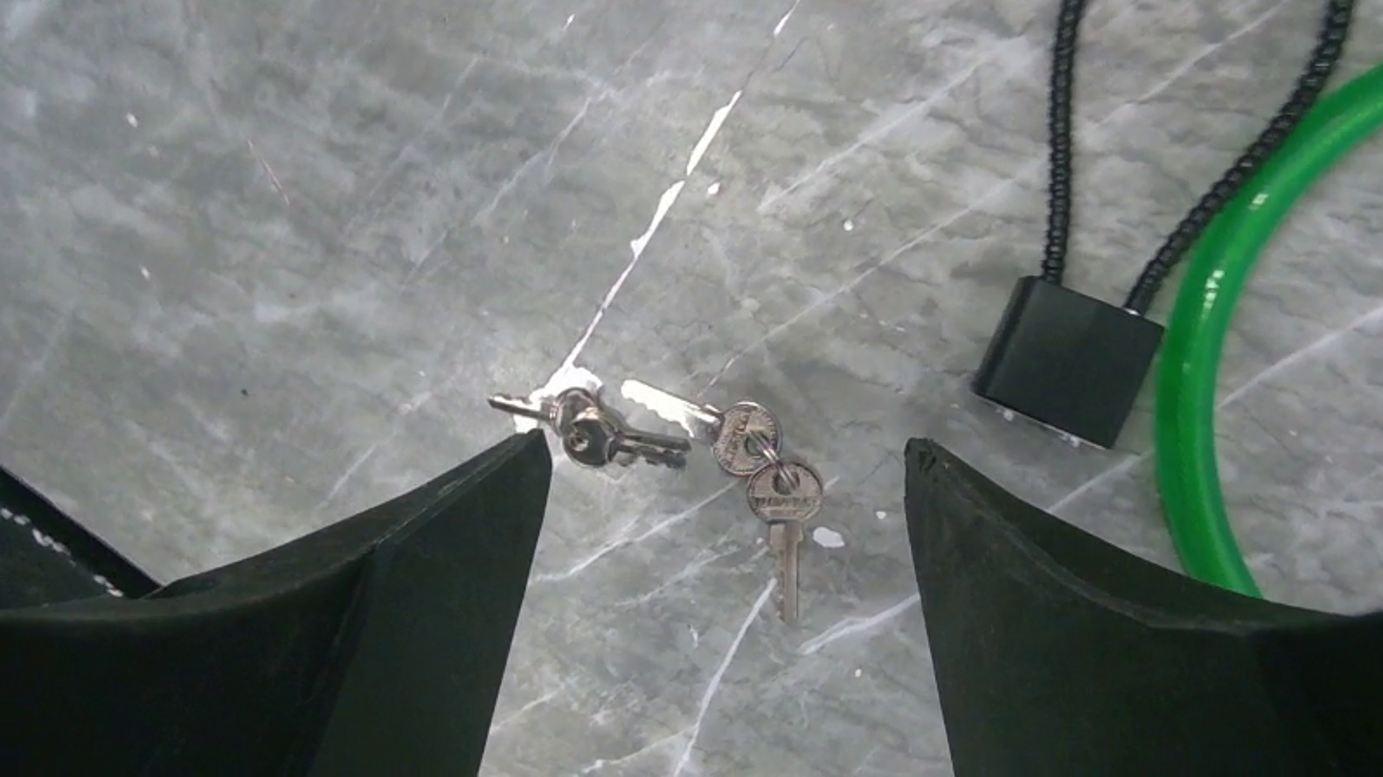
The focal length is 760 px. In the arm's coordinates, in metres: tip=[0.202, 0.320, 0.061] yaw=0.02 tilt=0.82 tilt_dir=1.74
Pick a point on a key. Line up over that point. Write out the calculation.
Key: pixel (722, 429)
Spot straight below the gripper: (760, 417)
Error right in the picture ≈ -0.010 m
Error up in the picture ≈ -0.004 m
Picture right, in the arm's axes = (cos(yaw), sin(yaw)) = (cos(0.02), sin(0.02)) = (1.000, 0.020)
Picture up, in the arm's axes = (-sin(yaw), cos(yaw)) = (-0.020, 1.000)
Move = error right × picture right + error up × picture up = -0.010 × (1.000, 0.020) + (-0.004) × (-0.020, 1.000) = (-0.010, -0.004) m
Goal = tip + move = (0.202, 0.320) + (-0.010, -0.004) = (0.192, 0.316) m
Length of the move = √((-0.010)² + (-0.004)²) = 0.011 m
Lined up before moving (within 0.02 m)? 0.011 < 0.02, so yes
